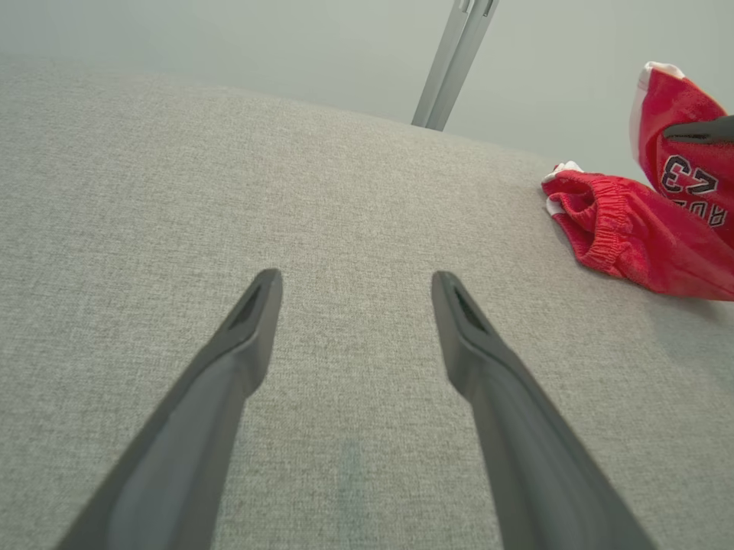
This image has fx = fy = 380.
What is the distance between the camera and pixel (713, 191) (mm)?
261 millimetres.
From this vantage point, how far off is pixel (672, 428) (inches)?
8.2 inches.
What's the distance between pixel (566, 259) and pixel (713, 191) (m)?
0.104 metres.
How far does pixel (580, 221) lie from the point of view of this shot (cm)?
28.8 centimetres.
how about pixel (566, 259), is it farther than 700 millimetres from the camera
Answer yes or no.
No.
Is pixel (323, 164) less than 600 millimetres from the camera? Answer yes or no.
Yes.
